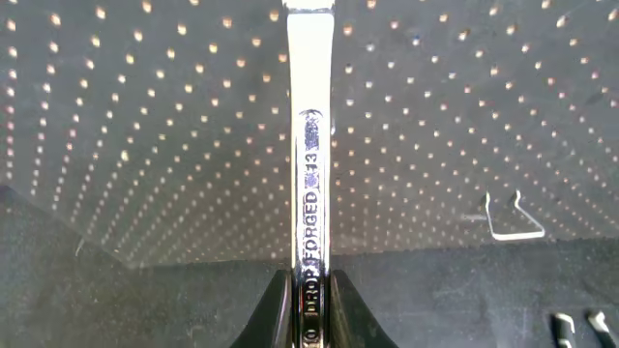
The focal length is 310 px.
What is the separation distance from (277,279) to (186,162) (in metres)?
0.20

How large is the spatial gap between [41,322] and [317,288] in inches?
20.21

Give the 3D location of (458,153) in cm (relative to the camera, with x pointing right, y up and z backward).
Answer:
(12.6, 1.8, -25.3)

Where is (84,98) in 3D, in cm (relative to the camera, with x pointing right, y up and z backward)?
(-14.7, 5.2, -20.9)

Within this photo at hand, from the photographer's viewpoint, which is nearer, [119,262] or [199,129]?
[199,129]

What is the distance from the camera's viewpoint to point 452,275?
0.38 m

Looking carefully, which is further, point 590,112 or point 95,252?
point 95,252

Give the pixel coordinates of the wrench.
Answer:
(311, 145)

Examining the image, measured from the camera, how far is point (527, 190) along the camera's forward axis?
29.5 centimetres

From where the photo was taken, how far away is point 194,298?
404 millimetres

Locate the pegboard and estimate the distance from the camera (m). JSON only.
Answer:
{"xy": [145, 126], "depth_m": 0.229}

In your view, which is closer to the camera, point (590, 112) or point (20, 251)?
point (590, 112)

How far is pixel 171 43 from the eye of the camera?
17.9 cm

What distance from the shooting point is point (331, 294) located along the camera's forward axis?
8.1 centimetres

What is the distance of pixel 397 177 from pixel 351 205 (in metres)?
0.06

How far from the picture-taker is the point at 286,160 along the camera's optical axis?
0.853 feet

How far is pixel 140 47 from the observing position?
0.18 metres

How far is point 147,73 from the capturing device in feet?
0.64

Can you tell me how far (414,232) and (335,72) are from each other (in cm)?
23.6
